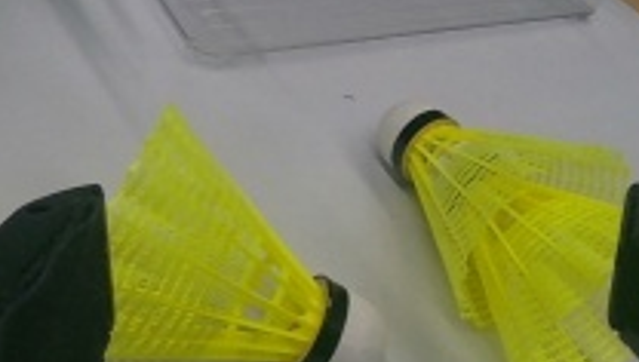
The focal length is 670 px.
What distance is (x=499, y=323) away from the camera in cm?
18.6

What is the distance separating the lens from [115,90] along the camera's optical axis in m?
0.231

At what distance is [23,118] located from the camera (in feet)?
0.689

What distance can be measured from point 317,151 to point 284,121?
1.9cm

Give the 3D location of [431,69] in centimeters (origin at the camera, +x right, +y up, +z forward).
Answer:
(5.0, 5.0, 30.1)

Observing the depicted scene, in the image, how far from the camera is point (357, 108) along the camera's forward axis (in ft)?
0.870

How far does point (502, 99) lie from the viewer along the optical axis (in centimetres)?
30.1

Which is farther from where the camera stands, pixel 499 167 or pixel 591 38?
pixel 591 38

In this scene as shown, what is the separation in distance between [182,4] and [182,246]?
146 millimetres

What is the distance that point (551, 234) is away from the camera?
0.177 metres

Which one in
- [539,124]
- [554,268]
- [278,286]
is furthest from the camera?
[539,124]

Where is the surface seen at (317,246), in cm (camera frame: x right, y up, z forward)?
(-0.1, -2.1, 21.0)

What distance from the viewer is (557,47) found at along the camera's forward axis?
0.350 m

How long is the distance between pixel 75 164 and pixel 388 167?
0.108m

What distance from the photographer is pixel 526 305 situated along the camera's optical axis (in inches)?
7.10

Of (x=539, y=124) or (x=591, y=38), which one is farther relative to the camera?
(x=591, y=38)

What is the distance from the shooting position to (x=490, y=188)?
0.640 feet

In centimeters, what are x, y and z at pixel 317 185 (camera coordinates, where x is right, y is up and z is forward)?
(-0.1, -0.2, 22.9)

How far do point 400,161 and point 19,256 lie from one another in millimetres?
170

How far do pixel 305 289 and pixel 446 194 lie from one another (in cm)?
6.4

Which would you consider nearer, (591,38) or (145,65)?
(145,65)

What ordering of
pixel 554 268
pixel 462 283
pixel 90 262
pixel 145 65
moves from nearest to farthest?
pixel 90 262
pixel 554 268
pixel 462 283
pixel 145 65
